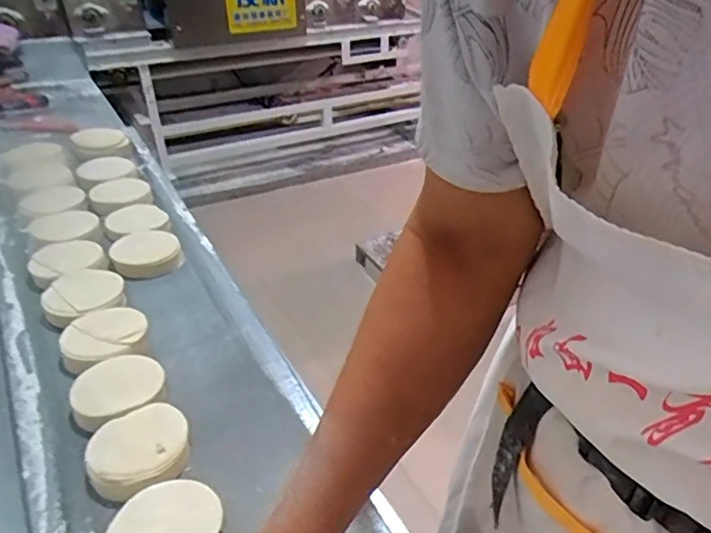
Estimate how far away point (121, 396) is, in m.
0.606
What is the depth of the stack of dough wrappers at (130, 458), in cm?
56.3
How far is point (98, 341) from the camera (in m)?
0.663
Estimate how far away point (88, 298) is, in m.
0.716
